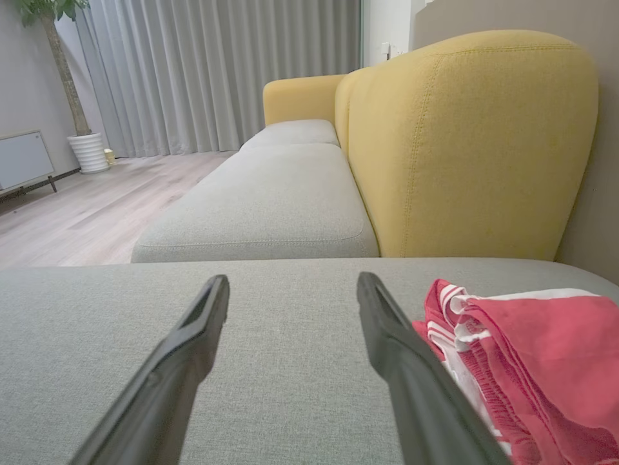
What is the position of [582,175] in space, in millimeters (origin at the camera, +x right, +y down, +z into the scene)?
(460, -95, 558)

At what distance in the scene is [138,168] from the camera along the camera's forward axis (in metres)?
3.251

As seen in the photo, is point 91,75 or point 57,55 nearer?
point 57,55

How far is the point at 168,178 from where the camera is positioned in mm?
2726

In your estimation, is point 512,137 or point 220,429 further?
point 512,137

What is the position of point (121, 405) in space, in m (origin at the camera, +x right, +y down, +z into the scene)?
(-0.038, 0.035, 0.058)

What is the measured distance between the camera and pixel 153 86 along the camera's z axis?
3610 mm

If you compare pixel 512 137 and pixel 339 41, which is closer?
pixel 512 137

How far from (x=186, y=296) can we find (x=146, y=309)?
5.0cm

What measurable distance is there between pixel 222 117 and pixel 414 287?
3789mm

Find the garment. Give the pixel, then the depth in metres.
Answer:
(578, 361), 0.210 metres

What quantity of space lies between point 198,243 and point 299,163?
24.24 inches

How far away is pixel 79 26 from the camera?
3.338m

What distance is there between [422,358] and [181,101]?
4.194 metres

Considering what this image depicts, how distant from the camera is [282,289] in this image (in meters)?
0.413

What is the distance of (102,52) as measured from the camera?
3452mm

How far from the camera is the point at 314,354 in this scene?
301 millimetres

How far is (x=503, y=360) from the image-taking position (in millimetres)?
210
